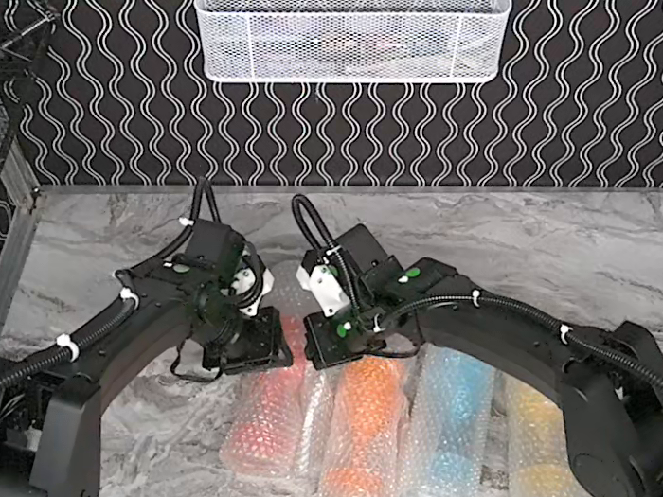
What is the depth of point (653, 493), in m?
0.553
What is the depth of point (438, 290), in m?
0.693
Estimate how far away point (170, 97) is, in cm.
113.5
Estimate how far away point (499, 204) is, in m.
1.216
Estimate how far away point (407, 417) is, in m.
0.904
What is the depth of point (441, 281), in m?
0.701
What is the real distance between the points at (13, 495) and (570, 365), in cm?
42.4
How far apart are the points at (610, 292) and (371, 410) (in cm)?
46.7
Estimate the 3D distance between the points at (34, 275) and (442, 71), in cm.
70.5
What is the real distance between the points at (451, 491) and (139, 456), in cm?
40.6
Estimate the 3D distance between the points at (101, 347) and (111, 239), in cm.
64.0
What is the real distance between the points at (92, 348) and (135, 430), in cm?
44.0
